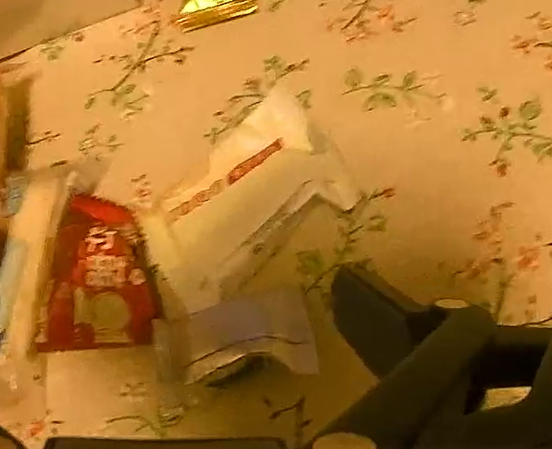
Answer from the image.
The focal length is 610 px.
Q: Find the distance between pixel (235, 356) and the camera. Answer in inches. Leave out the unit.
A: 7.9
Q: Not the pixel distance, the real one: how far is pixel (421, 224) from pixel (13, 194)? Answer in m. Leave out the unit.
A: 0.173
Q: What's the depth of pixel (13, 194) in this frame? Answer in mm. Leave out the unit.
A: 251
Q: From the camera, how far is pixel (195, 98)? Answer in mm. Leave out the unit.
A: 284
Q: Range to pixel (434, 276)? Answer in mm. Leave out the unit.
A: 220
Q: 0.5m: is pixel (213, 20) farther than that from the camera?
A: no
